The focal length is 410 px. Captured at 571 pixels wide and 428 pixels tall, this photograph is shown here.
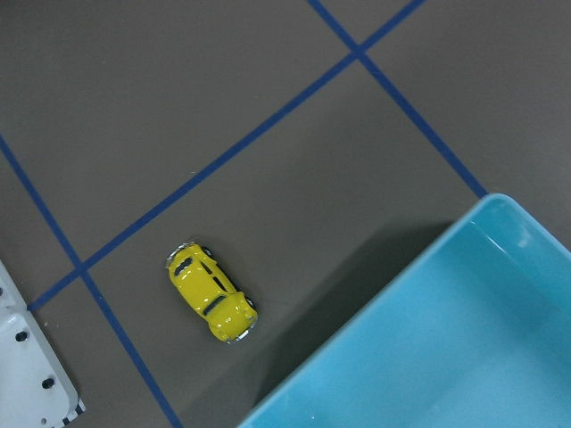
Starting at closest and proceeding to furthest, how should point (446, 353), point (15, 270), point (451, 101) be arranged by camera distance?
point (446, 353) → point (451, 101) → point (15, 270)

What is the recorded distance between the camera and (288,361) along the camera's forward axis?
37.9cm

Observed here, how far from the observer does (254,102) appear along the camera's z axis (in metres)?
0.41

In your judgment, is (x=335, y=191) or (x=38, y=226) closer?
(x=335, y=191)

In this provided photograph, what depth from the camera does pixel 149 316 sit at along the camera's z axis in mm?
401

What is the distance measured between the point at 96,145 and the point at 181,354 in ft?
0.76

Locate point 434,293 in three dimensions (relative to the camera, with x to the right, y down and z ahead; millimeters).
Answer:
(131, 72, 364)

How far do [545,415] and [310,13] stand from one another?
16.62 inches

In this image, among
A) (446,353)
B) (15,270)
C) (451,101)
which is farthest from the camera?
(15,270)

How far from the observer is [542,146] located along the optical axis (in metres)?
0.37

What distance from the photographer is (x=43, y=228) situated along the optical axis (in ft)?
1.40

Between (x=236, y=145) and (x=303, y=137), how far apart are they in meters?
0.07

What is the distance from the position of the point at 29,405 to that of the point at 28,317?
8.4cm

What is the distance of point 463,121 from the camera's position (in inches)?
15.04

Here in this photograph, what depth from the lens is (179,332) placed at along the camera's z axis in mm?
395

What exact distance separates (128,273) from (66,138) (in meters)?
0.16

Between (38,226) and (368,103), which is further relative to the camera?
(38,226)

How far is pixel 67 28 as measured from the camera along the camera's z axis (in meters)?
0.45

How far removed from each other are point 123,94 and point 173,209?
0.447ft

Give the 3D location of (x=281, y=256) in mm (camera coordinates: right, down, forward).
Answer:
(-4, 42, 391)

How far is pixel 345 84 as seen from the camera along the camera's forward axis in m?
0.40

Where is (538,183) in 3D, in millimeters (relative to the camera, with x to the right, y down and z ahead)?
(227, -26, 369)

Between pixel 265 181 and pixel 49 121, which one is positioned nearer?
pixel 265 181
